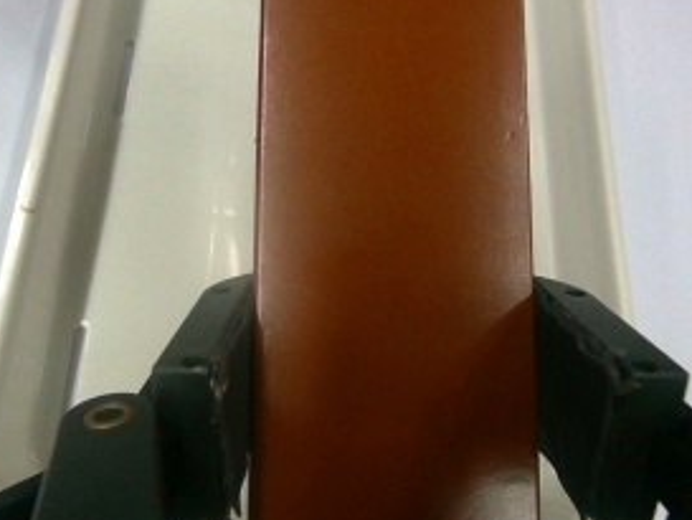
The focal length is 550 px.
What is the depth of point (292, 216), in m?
0.084
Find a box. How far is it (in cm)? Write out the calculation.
Location: (396, 244)
Endpoints: (257, 294), (531, 294)
Size in the image = 531 - 257 = 274 px
Actual size ≈ 4.3 cm
Distance from the camera = focal length × actual size / size in the image = 550 × 4.3 / 274 = 8.6 cm
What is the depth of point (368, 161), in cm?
8.5
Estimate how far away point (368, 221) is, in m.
0.084
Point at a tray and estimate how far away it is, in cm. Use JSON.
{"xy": [39, 305], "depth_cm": 16.4}
